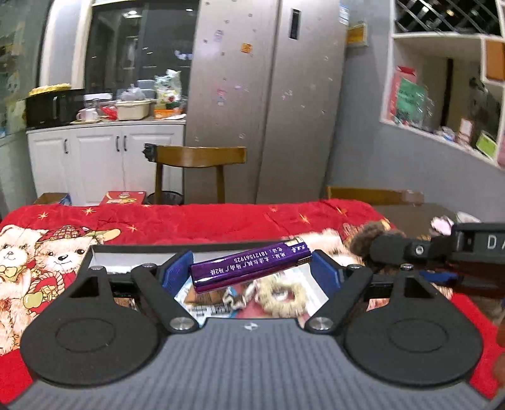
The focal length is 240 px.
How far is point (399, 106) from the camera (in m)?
0.977
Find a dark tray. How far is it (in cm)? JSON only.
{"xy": [104, 252], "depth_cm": 28.7}
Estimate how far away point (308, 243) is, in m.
0.423
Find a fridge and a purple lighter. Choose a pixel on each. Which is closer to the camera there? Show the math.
Fridge: pixel (268, 95), depth ~ 124.6 cm
Purple lighter: pixel (251, 268), depth ~ 13.6 cm
Comparison: 13.6 < 124.6
Closer: purple lighter
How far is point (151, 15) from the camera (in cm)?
145.9
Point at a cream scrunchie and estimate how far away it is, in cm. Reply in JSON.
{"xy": [281, 295], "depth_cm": 29.7}
